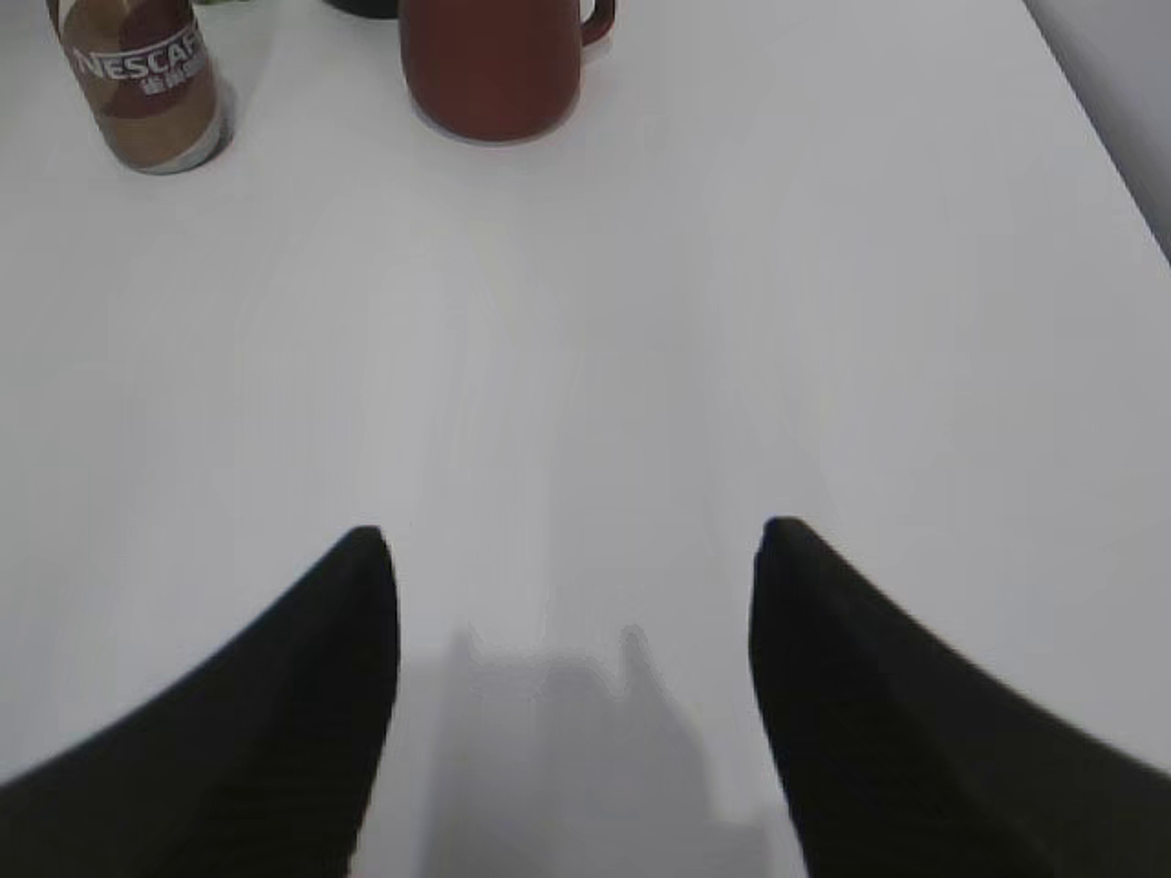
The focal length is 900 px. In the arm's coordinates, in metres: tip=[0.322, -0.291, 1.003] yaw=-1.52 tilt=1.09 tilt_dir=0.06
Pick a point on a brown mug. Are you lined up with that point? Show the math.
Brown mug: at (494, 64)
Spot straight below the gripper: (587, 845)
Gap right in the picture ≈ -0.029 m
Gap up in the picture ≈ 0.270 m
Picture right, in the arm's axes = (cos(yaw), sin(yaw)) = (cos(-1.52), sin(-1.52)) = (0.051, -0.999)
Picture up, in the arm's axes = (-sin(yaw), cos(yaw)) = (0.999, 0.051)
Move = gap right · picture right + gap up · picture up = -0.029 · (0.051, -0.999) + 0.270 · (0.999, 0.051) = (0.268, 0.043) m
Target = tip + move = (0.322, -0.291) + (0.268, 0.043) = (0.590, -0.248) m
Distance to move = √(0.268² + 0.043²) = 0.271 m
Lined up (within 0.02 m)? 0.271 ≥ 0.02, so no
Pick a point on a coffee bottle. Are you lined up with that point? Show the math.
Coffee bottle: at (136, 53)
Spot straight below the gripper: (587, 845)
Gap right in the picture ≈ -0.155 m
Gap up in the picture ≈ 0.250 m
Picture right, in the arm's axes = (cos(yaw), sin(yaw)) = (cos(-1.52), sin(-1.52)) = (0.051, -0.999)
Picture up, in the arm's axes = (-sin(yaw), cos(yaw)) = (0.999, 0.051)
Move = gap right · picture right + gap up · picture up = -0.155 · (0.051, -0.999) + 0.250 · (0.999, 0.051) = (0.242, 0.168) m
Target = tip + move = (0.322, -0.291) + (0.242, 0.168) = (0.564, -0.123) m
Distance to move = √(0.242² + 0.168²) = 0.295 m
Lined up (within 0.02 m)? 0.295 ≥ 0.02, so no
